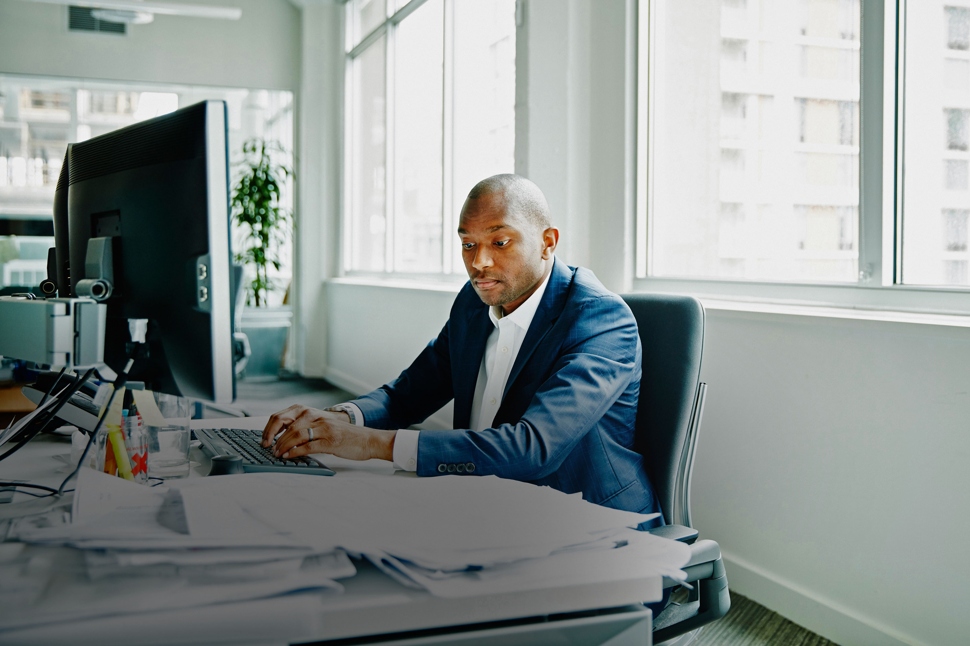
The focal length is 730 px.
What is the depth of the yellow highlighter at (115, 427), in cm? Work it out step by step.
Opposite edges: (117, 389), (127, 479)
Actual size ≈ 12.5 cm
Size in the image = √((127 - 117)² + (479 - 389)²) = 91 px
Distance from the camera = focal length × actual size / size in the image = 730 × 12.5 / 91 = 100.3 cm
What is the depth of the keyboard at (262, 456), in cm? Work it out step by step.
Opposite edges: (209, 473), (336, 473)
Actual size ≈ 19.8 cm
Size in the image = 336 - 209 = 127 px
Distance from the camera = focal length × actual size / size in the image = 730 × 19.8 / 127 = 113.8 cm
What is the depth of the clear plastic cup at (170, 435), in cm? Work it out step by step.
Opposite edges: (168, 394), (165, 479)
Actual size ≈ 12.9 cm
Size in the image = √((168 - 165)² + (479 - 394)²) = 85 px
Distance from the camera = focal length × actual size / size in the image = 730 × 12.9 / 85 = 110.8 cm
